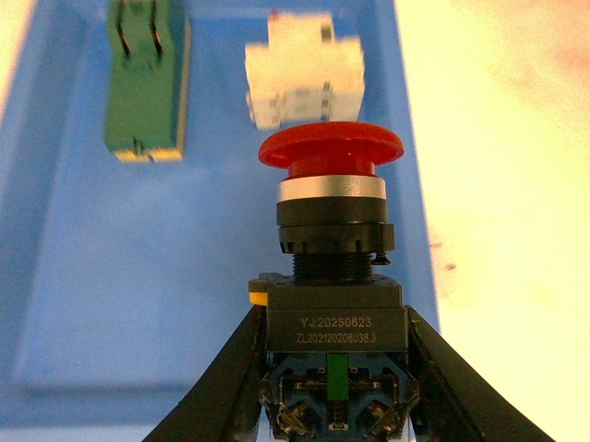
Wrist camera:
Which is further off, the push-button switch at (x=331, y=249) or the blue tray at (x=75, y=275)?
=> the blue tray
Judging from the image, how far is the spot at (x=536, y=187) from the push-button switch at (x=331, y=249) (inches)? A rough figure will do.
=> 9 in
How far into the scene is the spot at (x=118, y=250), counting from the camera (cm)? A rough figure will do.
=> 24 cm
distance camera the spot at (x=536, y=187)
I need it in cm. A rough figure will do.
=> 25 cm
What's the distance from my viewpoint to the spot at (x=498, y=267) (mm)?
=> 235 mm
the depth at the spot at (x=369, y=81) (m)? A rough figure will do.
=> 0.26 m
